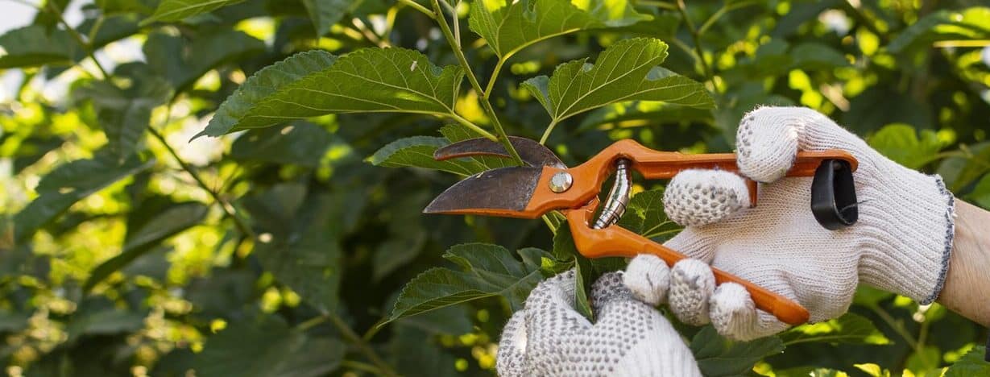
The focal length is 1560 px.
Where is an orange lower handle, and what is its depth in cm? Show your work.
Position in the image: (644, 245)
Opposite edges: (569, 222), (808, 316)
Size in the image = √((808 − 569)² + (316 − 222)²) = 257 px
Actual size ≈ 12.3 cm
Distance = focal length × actual size ÷ size in the image = 1560 × 12.3 ÷ 257 = 74.7 cm
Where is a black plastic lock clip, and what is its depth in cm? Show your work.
Position in the image: (834, 195)
Opposite edges: (830, 159), (837, 229)
Size in the image = √((837 − 830)² + (229 − 159)²) = 70 px
Actual size ≈ 3.4 cm
Distance = focal length × actual size ÷ size in the image = 1560 × 3.4 ÷ 70 = 75.8 cm
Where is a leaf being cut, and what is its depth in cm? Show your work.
Position in the image: (338, 88)
Opposite edges: (220, 106), (461, 74)
Size in the image = √((461 − 220)² + (106 − 74)²) = 243 px
Actual size ≈ 12.1 cm
Distance = focal length × actual size ÷ size in the image = 1560 × 12.1 ÷ 243 = 77.7 cm
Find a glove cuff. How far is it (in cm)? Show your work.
Position in the image: (906, 232)
Opposite edges: (901, 166), (912, 298)
Size in the image = √((912 − 901)² + (298 − 166)²) = 132 px
Actual size ≈ 6.6 cm
Distance = focal length × actual size ÷ size in the image = 1560 × 6.6 ÷ 132 = 78.0 cm
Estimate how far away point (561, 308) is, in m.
0.736
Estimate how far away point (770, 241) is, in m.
0.781
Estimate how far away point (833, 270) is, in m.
0.772
